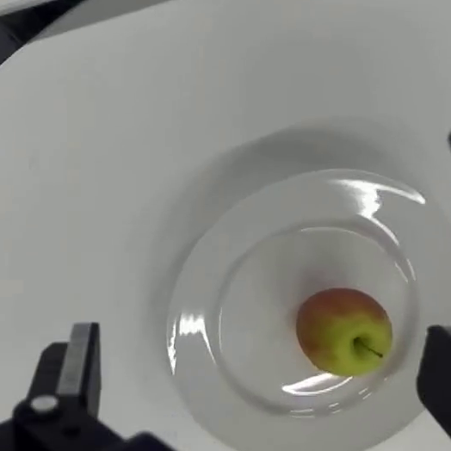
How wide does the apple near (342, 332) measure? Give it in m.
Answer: 0.067 m
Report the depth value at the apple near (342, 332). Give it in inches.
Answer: 16.6 in
